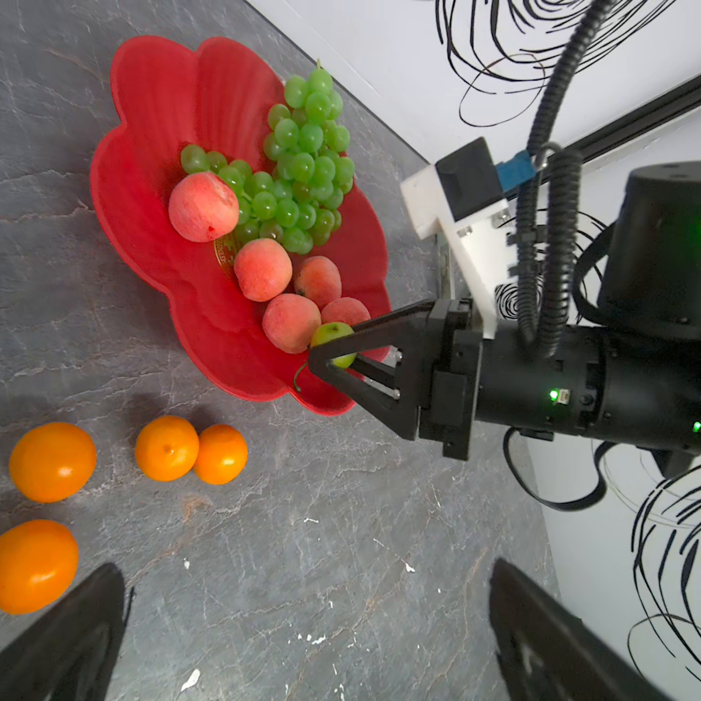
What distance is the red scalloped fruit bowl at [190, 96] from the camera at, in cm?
26.4 cm.

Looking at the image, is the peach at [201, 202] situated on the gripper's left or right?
Left.

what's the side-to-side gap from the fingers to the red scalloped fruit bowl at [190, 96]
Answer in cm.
Left 7.9 cm.

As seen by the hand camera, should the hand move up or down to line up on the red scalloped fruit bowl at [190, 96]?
Up.

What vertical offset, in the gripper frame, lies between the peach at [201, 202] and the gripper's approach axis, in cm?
Up 5.7 cm.

